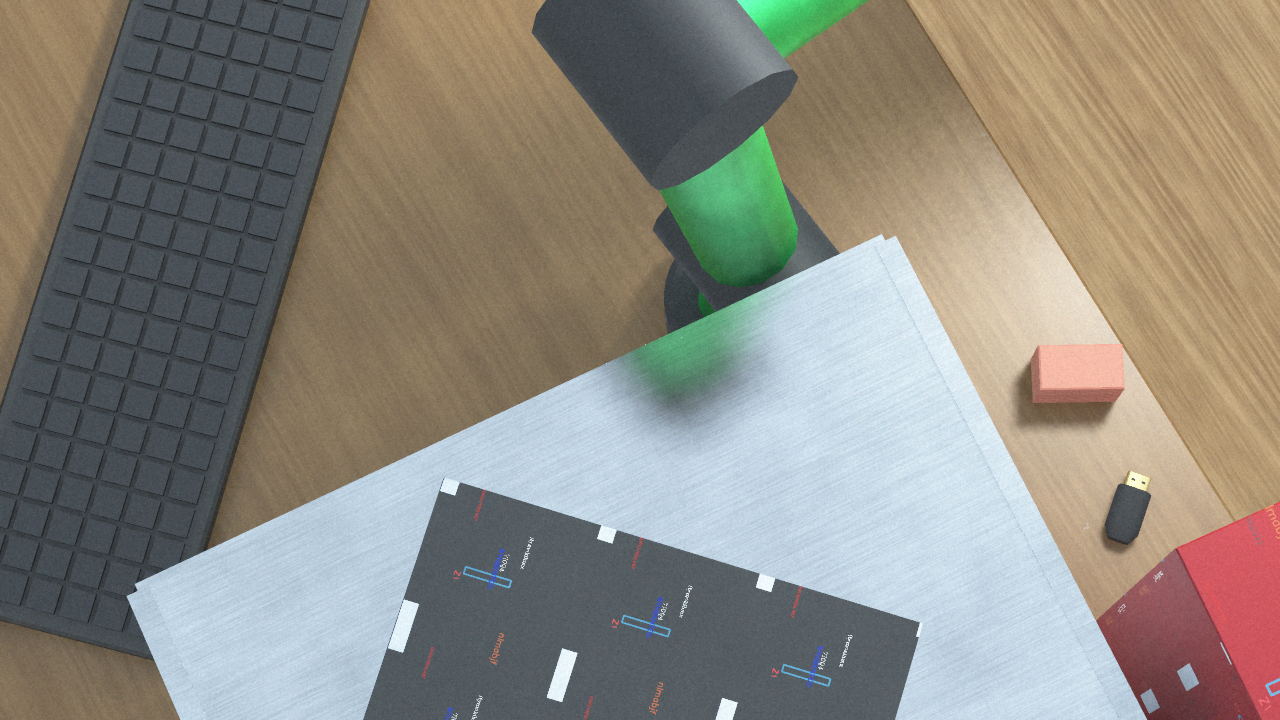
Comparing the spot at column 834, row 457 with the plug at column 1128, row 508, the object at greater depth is the plug at column 1128, row 508.
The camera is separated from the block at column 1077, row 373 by 1.44 metres.
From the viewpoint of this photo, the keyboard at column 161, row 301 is 1.48 metres away.
